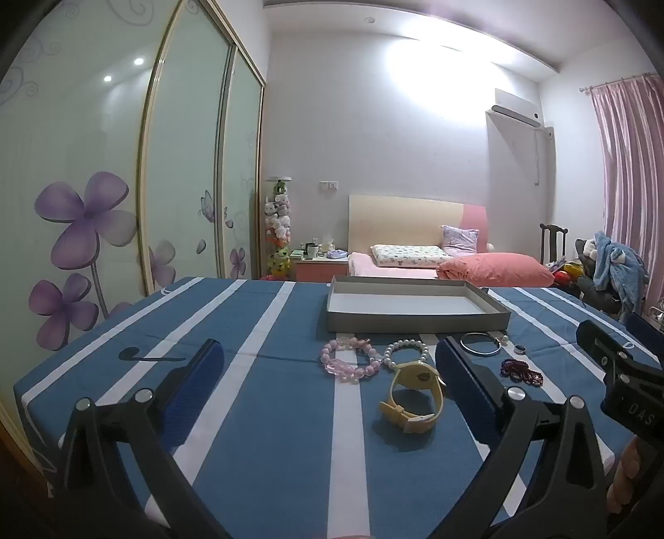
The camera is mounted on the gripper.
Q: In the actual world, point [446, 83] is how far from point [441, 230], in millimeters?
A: 1727 mm
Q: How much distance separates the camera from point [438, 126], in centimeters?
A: 218.5 cm
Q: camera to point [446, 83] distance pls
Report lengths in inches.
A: 80.7 in
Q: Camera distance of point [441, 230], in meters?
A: 2.347 m
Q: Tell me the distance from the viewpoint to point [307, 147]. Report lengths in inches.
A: 89.7 in
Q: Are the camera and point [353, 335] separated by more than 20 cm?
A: yes
